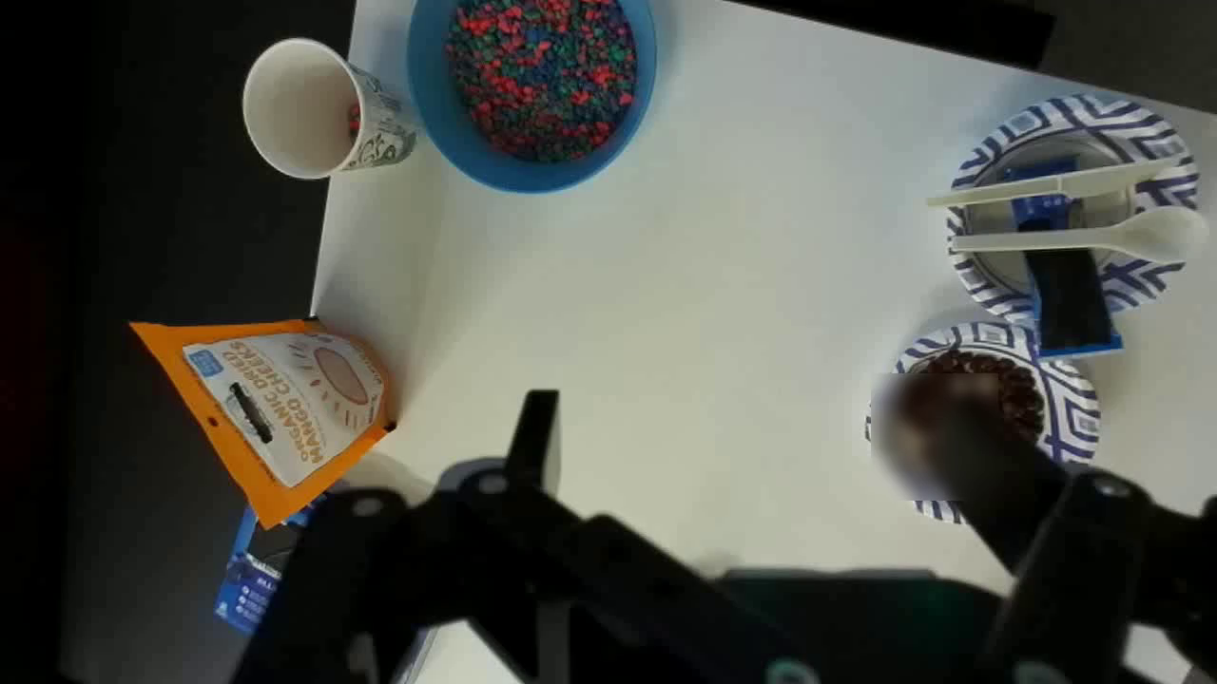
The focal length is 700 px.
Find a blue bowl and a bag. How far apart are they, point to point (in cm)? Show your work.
Blue bowl: at (532, 178), depth ≈ 50.2 cm
Bag: at (286, 413), depth ≈ 49.2 cm
Difference across the image ≈ 24.2 cm
Depth difference = 50.2 - 49.2 = 1.0 cm
Distance = √(difference across the image² + depth difference²) = √(24.2² + 1.0²) = 24.2 cm
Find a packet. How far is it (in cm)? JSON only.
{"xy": [1072, 294], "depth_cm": 44.9}
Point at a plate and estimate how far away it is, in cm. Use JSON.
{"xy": [1132, 122], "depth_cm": 43.1}
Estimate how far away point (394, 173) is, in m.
0.577
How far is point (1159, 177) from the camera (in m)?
0.444
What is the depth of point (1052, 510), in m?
0.105
